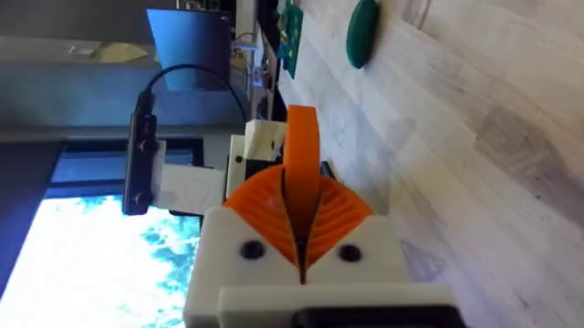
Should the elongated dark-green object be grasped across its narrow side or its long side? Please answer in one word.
Narrow
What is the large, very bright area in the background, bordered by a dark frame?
A window
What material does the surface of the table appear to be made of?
Light-coloured wood
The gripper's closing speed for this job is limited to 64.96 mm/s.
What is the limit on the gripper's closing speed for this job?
The gripper's closing speed is limited to 64.96 mm/s.
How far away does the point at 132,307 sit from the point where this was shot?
2.21 m
